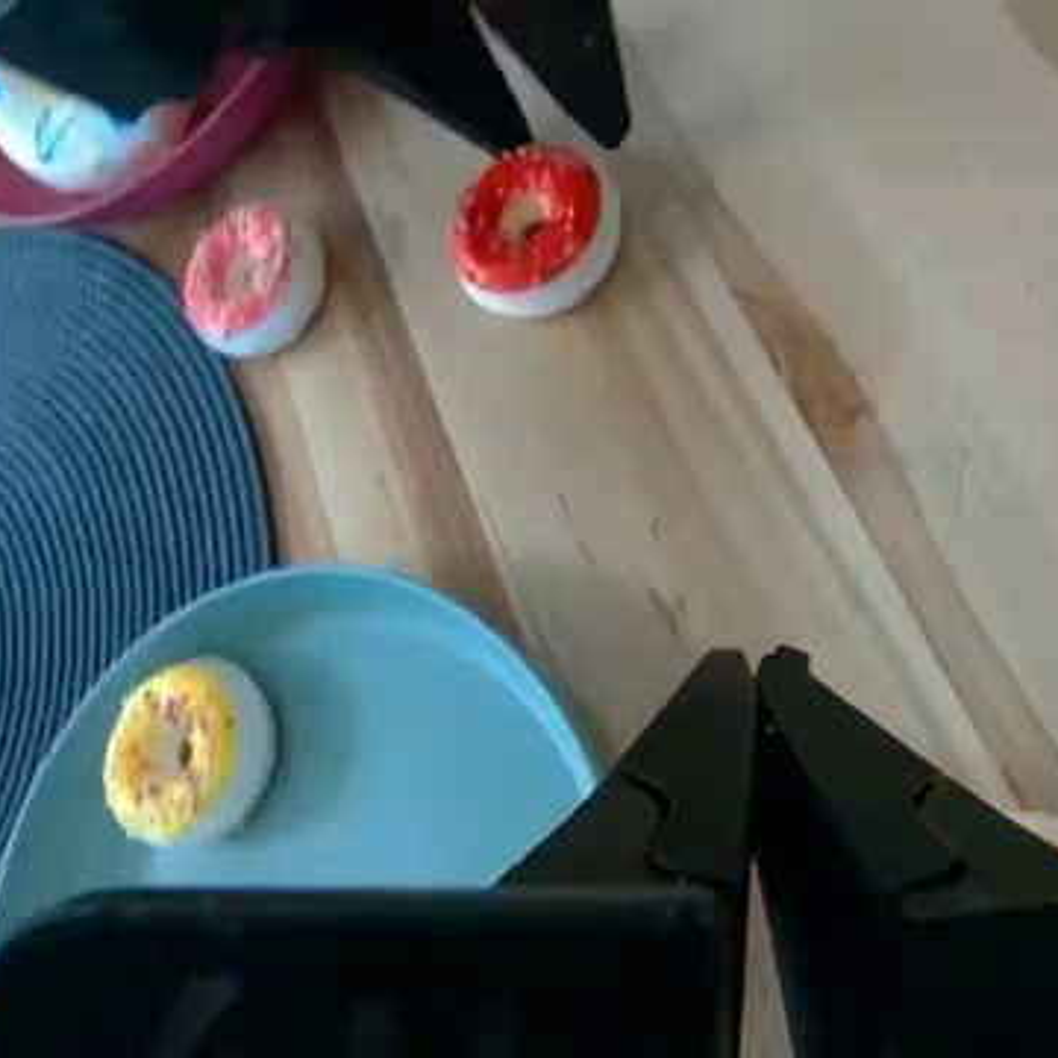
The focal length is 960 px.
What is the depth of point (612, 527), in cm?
24.3
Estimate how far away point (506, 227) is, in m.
0.26
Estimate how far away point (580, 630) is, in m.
0.24
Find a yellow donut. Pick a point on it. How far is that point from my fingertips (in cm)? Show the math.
Where the fingertips would meet: pixel (762, 704), depth ≈ 11.0 cm
Yellow donut: pixel (192, 733), depth ≈ 24.6 cm
Ahead = object depth - fingertip depth = 24.6 - 11.0 = 13.6 cm
Right of the fingertips ≈ -13.5 cm
Down from the fingertips ≈ 3.2 cm
Straight-line distance = √(ahead² + right² + down²) = √(13.6² + (-13.5)² + 3.2²) = 19.4 cm
